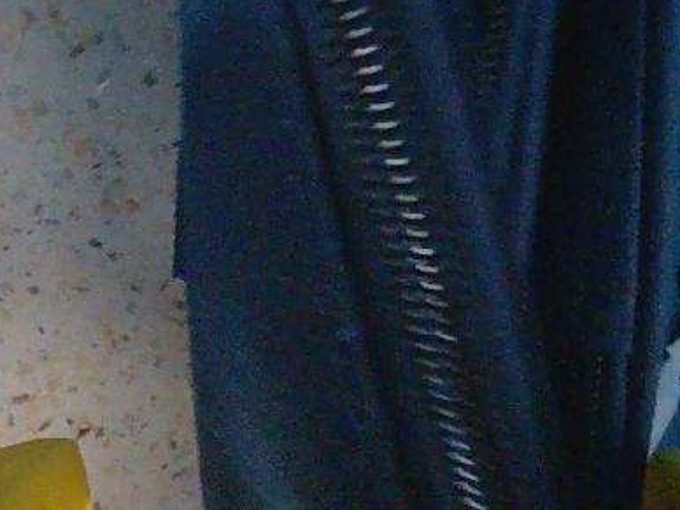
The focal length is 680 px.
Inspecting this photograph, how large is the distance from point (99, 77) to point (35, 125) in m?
0.01

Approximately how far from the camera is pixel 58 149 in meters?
0.12

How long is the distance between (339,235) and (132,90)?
0.07 m

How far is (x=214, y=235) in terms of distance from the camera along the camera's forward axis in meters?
0.08

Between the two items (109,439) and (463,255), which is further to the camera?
(109,439)

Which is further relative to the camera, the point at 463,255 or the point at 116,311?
the point at 116,311

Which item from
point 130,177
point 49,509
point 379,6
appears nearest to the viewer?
point 379,6

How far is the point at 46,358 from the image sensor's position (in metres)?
0.13

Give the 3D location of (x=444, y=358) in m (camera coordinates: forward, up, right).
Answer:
(0.074, -0.011, 0.011)

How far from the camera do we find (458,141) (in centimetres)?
6.9

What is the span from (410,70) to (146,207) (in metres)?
0.09

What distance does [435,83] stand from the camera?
6.8 centimetres

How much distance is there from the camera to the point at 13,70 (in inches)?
4.37

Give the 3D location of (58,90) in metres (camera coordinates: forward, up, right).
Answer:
(0.118, 0.029, -0.049)

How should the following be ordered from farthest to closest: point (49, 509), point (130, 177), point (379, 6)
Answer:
point (130, 177) > point (49, 509) > point (379, 6)

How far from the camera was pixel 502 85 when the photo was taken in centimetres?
7.5

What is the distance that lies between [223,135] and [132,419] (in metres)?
0.09

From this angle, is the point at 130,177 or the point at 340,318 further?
the point at 130,177

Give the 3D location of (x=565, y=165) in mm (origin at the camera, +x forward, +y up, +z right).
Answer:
(83, 11, 28)

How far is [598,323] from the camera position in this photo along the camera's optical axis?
0.270 feet

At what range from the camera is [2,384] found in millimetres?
121

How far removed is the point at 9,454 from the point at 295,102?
57mm
